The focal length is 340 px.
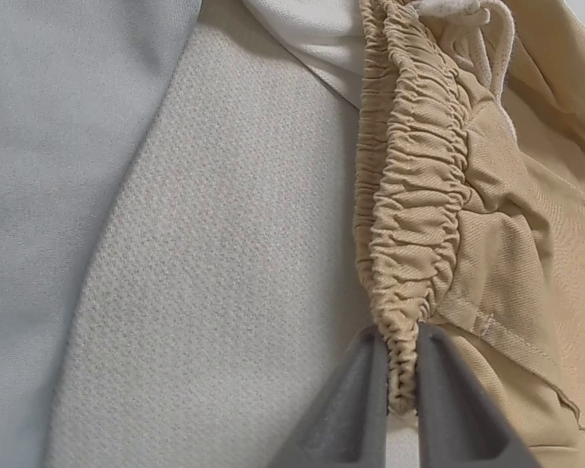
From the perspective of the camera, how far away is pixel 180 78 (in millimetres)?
96

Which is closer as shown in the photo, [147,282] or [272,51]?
[147,282]

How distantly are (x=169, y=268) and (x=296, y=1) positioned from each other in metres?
0.09

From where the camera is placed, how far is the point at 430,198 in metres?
0.09

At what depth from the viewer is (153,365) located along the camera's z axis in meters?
0.08

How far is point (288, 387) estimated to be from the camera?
0.312 feet

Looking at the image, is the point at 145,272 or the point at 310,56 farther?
the point at 310,56

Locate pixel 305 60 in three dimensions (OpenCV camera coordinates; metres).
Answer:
(0.002, -0.060, 0.112)

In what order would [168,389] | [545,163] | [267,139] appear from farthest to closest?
1. [545,163]
2. [267,139]
3. [168,389]

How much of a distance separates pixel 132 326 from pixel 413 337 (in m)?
0.07

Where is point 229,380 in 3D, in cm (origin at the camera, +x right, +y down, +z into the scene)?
(-1.7, 3.7, 9.0)

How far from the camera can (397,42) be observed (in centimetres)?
9.3

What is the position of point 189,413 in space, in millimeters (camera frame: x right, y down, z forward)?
(-27, 44, 85)

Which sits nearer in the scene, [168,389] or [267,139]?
[168,389]

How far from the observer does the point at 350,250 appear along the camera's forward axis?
11.1 centimetres

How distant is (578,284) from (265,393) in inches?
7.08

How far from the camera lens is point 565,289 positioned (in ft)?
0.51

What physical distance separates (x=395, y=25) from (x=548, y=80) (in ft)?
0.38

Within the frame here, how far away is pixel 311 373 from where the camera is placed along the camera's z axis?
0.10m

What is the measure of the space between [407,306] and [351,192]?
46mm

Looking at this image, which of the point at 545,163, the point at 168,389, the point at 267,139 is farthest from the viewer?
the point at 545,163

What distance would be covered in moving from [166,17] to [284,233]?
7.1cm

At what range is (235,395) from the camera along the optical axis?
9.0 cm
